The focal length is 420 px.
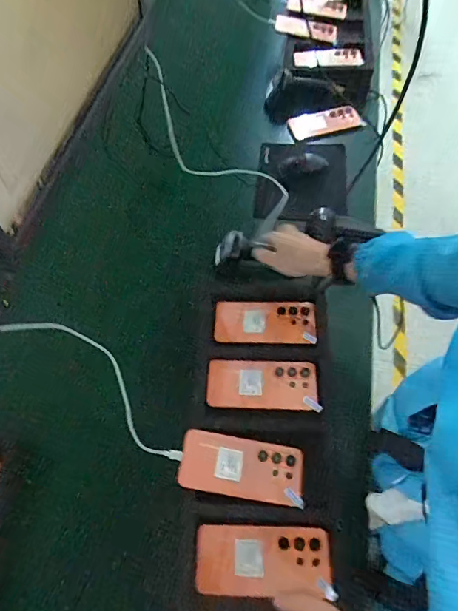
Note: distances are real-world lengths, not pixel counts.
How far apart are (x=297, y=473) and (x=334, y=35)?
1.152 meters

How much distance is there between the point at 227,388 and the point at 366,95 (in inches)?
33.49

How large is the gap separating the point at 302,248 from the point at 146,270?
278 mm

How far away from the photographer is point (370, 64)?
109.7 centimetres

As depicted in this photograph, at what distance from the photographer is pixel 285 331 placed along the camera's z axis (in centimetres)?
71.2

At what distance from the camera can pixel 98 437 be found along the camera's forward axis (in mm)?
616

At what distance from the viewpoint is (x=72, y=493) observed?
60.0cm

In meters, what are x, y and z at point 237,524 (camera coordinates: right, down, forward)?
(0.011, 0.295, 0.573)

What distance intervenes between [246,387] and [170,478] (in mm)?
175

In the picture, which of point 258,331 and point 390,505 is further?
point 258,331

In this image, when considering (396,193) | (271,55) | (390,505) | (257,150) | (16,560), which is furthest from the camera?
(396,193)

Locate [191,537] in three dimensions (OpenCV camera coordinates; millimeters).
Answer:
(-52, 314, 574)

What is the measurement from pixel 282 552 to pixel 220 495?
0.339ft

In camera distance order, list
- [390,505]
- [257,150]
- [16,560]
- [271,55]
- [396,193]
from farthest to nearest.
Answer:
[396,193] → [271,55] → [257,150] → [16,560] → [390,505]

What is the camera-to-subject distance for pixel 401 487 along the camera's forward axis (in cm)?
50.0

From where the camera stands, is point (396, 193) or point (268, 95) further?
point (396, 193)

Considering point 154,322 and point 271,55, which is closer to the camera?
point 154,322

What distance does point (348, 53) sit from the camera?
3.589ft

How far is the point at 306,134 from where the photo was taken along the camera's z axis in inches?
39.63

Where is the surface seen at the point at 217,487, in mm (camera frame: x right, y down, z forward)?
(-16, 253, 589)

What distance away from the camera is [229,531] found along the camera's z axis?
569mm

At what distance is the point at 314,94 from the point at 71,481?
1.000 m

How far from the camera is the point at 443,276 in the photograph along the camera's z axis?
0.466 meters
